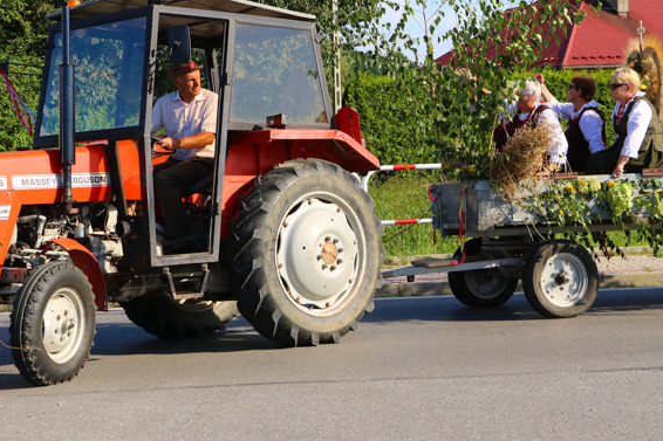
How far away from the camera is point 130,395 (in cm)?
598

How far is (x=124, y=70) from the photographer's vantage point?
687 centimetres

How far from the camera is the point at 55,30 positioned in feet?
24.5

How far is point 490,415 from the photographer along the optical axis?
17.4ft

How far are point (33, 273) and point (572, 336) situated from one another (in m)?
3.80

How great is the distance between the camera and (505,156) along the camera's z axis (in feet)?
26.3

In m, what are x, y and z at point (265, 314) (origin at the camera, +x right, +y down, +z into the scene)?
(-0.44, 0.62, 7.02)

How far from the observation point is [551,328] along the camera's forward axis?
26.1ft

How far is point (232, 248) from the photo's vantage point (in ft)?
22.9

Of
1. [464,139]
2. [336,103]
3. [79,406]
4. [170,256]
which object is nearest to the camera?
[79,406]

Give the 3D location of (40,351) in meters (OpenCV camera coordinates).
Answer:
(-1.62, 0.73, 5.95)

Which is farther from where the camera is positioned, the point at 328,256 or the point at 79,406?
the point at 328,256

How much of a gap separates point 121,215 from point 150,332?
1.65m

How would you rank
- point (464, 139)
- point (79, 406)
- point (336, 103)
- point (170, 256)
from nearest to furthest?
point (79, 406) < point (170, 256) < point (464, 139) < point (336, 103)

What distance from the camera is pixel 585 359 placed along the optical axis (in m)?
6.68

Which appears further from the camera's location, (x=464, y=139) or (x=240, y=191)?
(x=464, y=139)

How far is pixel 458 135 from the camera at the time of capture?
8734 mm

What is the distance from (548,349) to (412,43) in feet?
10.3

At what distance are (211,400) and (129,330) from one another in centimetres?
307

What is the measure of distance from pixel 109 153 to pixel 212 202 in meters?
0.75

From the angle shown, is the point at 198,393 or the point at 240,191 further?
the point at 240,191

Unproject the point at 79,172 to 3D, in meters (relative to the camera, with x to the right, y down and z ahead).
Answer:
(-1.57, -0.30, 6.59)

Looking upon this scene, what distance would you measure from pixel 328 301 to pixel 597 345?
1898 millimetres
